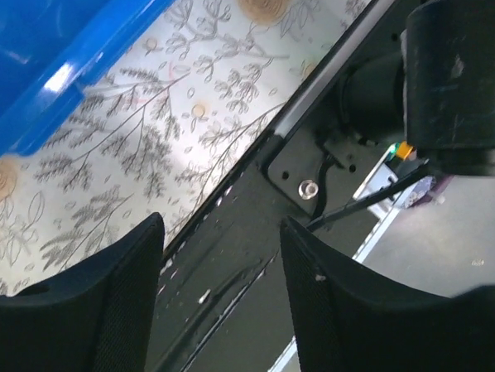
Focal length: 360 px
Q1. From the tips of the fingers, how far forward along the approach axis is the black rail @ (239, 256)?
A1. Approximately 4.3 centimetres

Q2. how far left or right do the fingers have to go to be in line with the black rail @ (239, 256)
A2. Right by 1.0 centimetres

